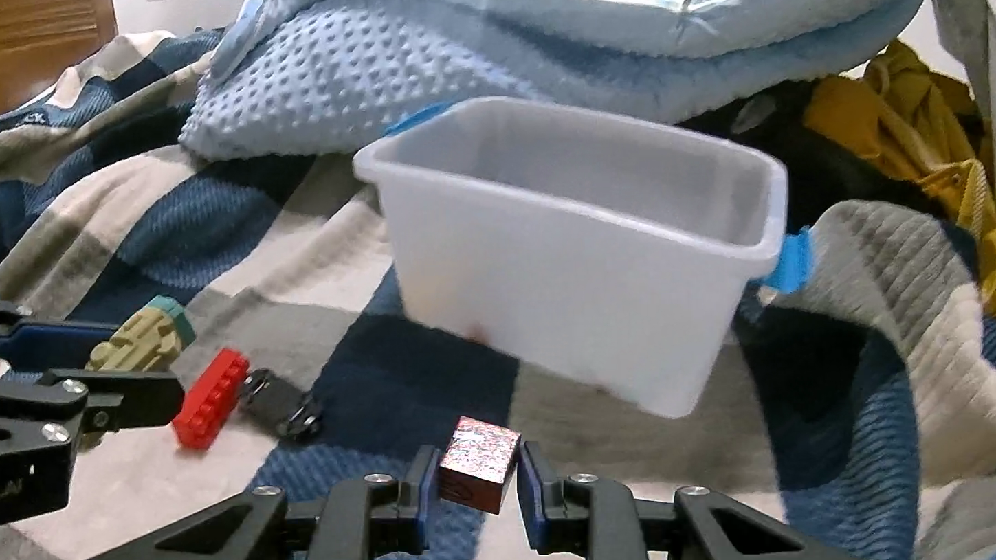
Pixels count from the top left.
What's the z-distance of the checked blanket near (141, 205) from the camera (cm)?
Close to 45 centimetres.

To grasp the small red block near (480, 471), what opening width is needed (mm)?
roughly 19 millimetres

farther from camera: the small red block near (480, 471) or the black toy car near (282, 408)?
The black toy car, by depth.

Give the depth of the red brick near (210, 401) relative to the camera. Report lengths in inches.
12 inches, roughly.

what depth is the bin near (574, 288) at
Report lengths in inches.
12 inches from the camera.

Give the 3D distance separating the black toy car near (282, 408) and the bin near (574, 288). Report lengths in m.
I'd say 0.19 metres.

